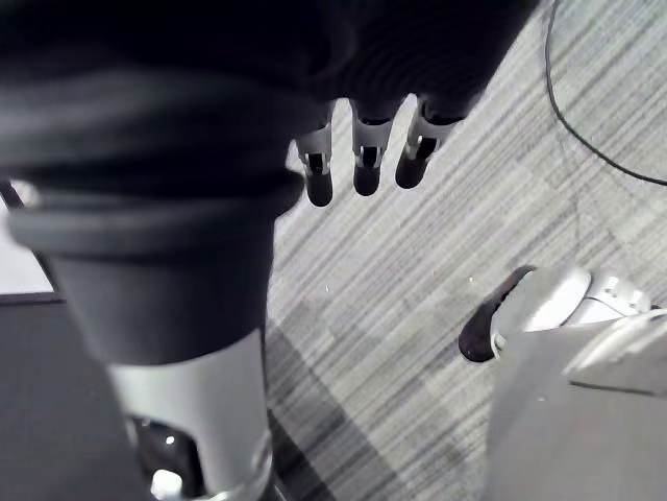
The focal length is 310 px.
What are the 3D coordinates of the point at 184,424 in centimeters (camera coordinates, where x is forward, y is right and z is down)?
(6.4, -2.8, 3.3)

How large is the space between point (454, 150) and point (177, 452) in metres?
0.62

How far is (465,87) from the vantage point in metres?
0.08

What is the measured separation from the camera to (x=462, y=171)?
56.3 centimetres

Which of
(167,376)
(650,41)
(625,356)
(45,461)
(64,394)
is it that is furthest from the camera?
(650,41)

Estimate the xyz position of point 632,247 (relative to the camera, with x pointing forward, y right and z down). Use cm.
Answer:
(46.7, 46.3, -2.3)

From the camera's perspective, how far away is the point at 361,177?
185 millimetres

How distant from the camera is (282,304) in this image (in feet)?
2.39

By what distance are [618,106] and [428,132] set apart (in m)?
0.57

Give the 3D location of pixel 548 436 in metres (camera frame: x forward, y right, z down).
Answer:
(0.163, 0.117, 0.091)

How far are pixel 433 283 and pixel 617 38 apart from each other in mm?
476

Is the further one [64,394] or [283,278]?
[283,278]

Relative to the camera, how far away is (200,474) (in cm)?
6.8

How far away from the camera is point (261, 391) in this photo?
0.254 feet

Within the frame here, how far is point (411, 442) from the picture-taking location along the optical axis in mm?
607

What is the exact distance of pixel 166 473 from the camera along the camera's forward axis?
67mm

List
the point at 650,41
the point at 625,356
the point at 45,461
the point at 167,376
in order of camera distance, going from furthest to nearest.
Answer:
the point at 650,41
the point at 45,461
the point at 625,356
the point at 167,376

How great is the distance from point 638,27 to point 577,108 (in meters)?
0.14

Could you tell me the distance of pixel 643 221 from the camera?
1.513ft

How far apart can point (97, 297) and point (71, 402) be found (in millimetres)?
381

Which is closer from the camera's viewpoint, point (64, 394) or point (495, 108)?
point (64, 394)

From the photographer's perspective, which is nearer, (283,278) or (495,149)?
(495,149)

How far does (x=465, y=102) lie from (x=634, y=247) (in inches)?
22.21
